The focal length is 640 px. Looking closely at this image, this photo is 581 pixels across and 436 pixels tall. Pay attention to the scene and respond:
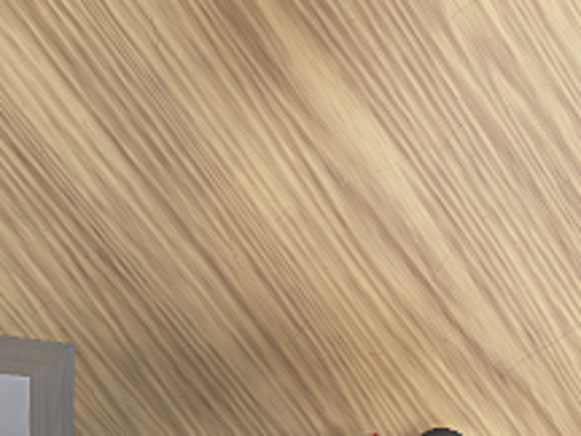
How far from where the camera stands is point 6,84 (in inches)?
10.48

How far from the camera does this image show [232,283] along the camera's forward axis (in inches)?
10.43

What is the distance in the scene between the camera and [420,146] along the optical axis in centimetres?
24.0

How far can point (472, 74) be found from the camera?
9.12 inches

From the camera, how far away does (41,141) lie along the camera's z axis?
26.8 centimetres

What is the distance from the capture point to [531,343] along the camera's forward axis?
0.807 ft

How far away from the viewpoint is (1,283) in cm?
28.3
